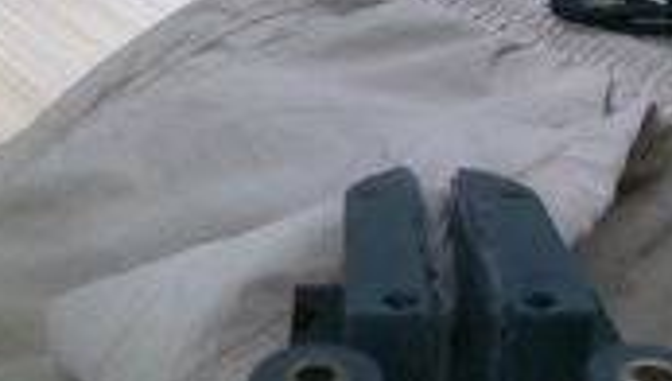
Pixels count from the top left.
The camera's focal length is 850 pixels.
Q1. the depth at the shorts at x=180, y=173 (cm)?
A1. Depth: 32.4 centimeters.

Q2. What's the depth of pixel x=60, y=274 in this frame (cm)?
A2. Somewhere near 30.0 centimeters.

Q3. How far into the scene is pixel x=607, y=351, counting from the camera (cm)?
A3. Roughly 7.4 centimeters.

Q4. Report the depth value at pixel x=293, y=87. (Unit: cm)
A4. It's roughly 33.7 centimeters from the lens.

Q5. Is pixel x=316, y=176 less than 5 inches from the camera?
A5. No

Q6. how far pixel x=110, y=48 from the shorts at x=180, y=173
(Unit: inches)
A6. Best guess: 4.6 inches.

